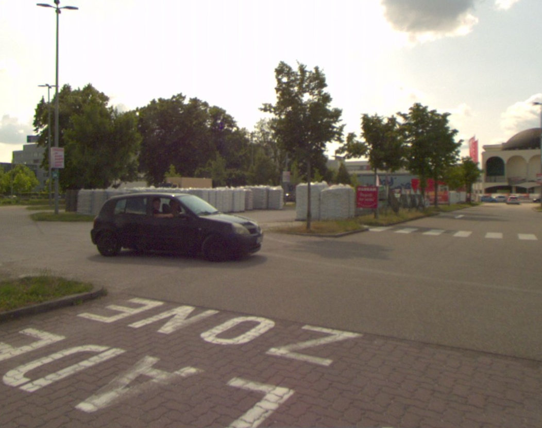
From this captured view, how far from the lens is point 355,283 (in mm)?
8424

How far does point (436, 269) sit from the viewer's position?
10228 millimetres

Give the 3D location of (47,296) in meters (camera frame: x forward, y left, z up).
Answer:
(6.31, 3.15, -1.15)

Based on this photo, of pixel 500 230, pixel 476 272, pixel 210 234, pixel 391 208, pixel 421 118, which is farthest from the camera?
pixel 421 118

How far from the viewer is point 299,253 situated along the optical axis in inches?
468

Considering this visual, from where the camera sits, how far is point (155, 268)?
9.16m

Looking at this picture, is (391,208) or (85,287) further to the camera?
(391,208)

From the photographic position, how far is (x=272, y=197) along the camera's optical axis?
43959 mm

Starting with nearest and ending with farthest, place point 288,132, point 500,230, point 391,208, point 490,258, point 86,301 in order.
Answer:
point 86,301 → point 490,258 → point 288,132 → point 500,230 → point 391,208

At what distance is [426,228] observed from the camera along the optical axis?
21330mm

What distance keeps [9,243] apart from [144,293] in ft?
29.7

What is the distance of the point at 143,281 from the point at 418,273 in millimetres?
5327

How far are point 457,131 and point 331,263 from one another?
26463 mm

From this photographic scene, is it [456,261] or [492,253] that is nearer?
[456,261]

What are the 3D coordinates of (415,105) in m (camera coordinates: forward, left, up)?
(34.87, -10.20, 7.94)

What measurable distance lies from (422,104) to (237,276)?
29824 millimetres

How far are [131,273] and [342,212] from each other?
15.1 meters

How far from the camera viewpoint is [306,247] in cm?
1322

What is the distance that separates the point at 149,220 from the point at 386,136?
15.5 m

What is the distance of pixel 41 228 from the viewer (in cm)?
1966

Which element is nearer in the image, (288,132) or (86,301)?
(86,301)

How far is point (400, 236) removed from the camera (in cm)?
1773

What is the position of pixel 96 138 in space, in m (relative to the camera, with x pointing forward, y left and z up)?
(28.67, 11.21, 4.83)
